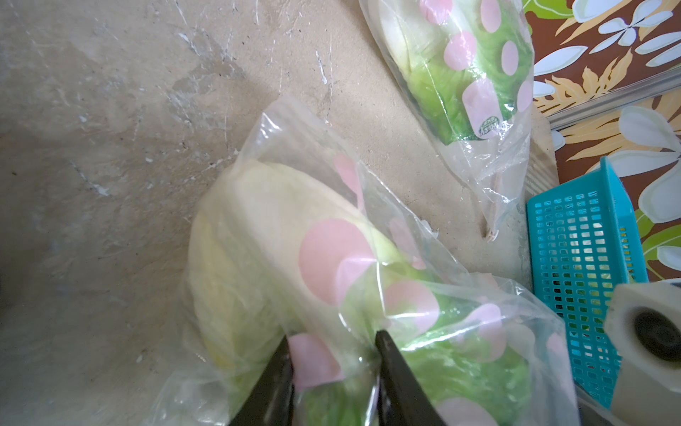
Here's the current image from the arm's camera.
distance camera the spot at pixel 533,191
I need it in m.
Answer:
Maybe 0.459 metres.
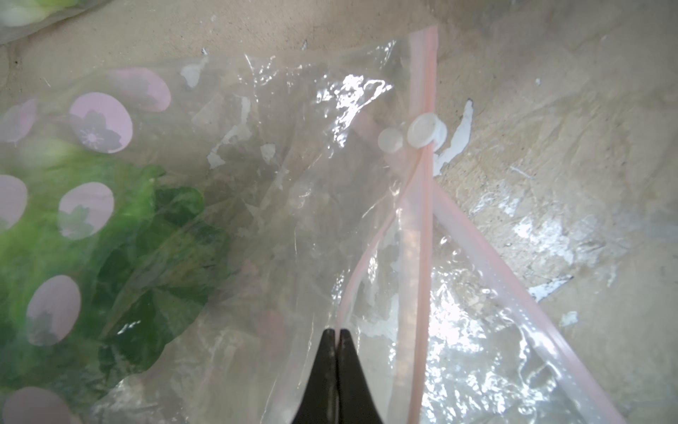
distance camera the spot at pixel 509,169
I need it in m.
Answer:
Maybe 0.146 metres.
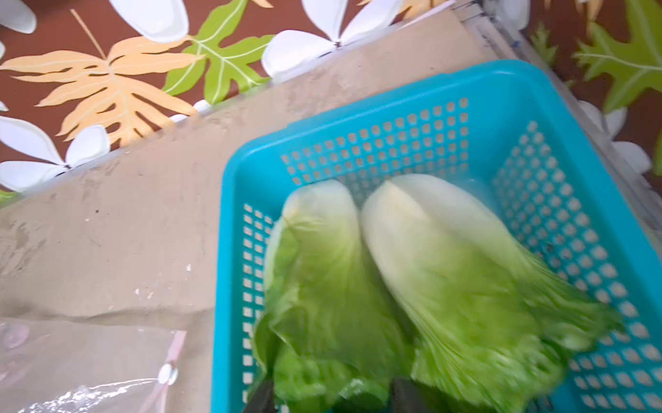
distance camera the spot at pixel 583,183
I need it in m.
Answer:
Maybe 0.198 metres.
